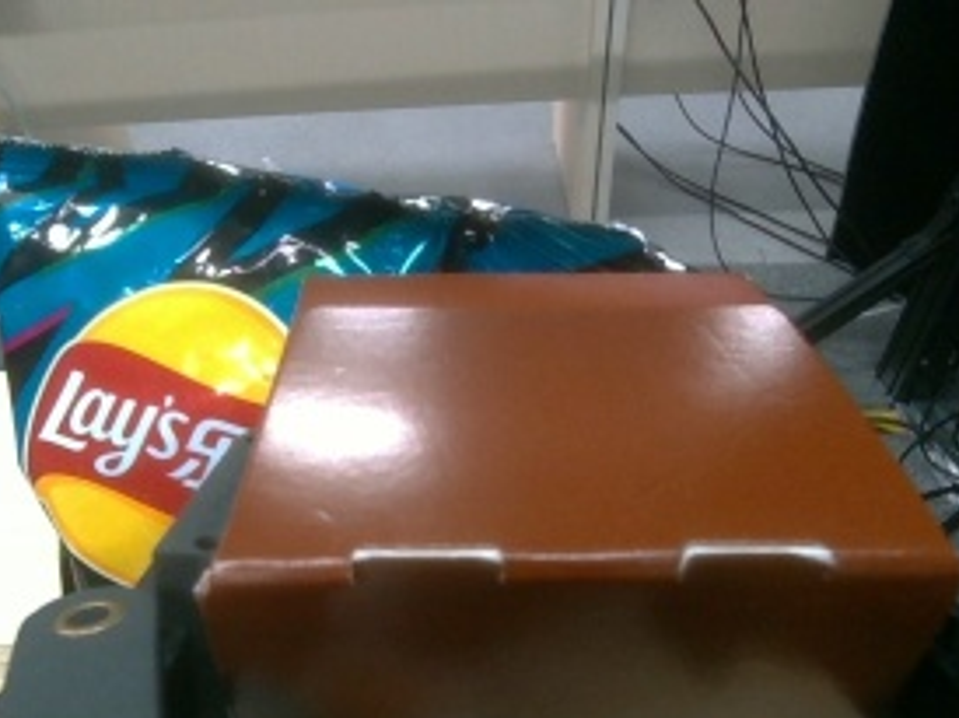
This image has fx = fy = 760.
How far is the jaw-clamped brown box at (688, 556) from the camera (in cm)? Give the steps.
True size ≈ 6.1 cm
Endpoints: (215, 556), (957, 556)
Size in the image = 957 − 215 = 742 px
Depth = focal length × true size ÷ size in the image = 760 × 6.1 ÷ 742 = 6.2 cm
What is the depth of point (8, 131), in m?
1.41
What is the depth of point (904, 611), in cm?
6.5
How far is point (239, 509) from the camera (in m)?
0.07
